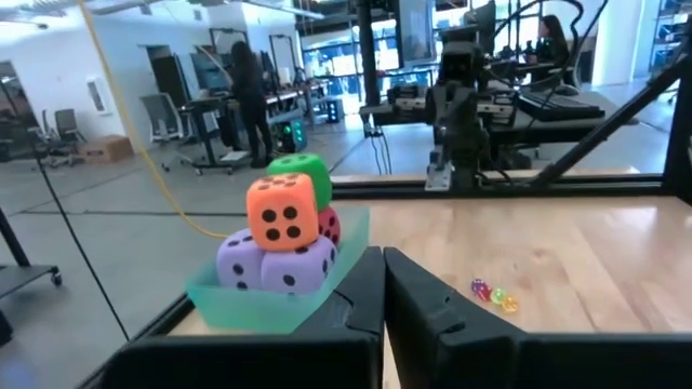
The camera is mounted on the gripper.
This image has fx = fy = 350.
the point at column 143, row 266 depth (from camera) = 2.4 m.
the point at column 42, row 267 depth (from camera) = 2.3 m.
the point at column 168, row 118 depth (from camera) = 4.9 m.
